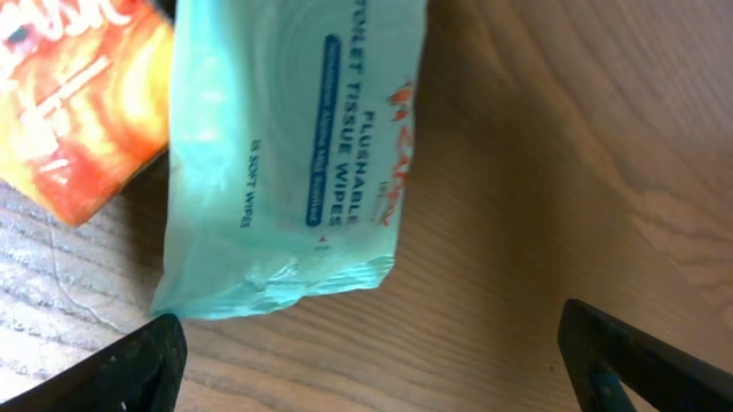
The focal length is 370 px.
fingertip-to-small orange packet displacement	64 millimeters to the left, 69 millimeters up, 21 millimeters forward
